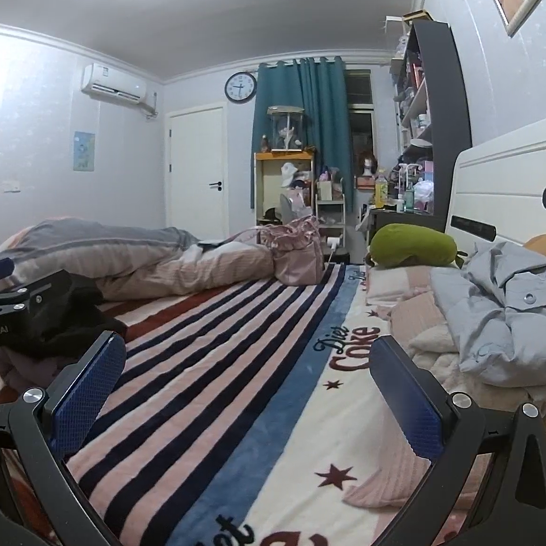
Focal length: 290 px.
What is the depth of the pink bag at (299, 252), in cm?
123.1
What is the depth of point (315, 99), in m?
2.832
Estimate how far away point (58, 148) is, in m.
2.268
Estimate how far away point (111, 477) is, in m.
0.280
